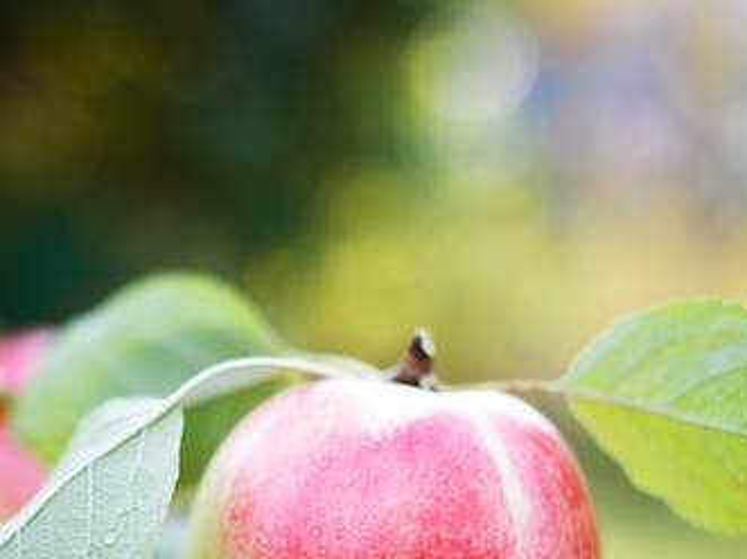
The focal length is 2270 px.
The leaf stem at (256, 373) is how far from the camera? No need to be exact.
42 centimetres.
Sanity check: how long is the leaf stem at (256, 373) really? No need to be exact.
4 centimetres.
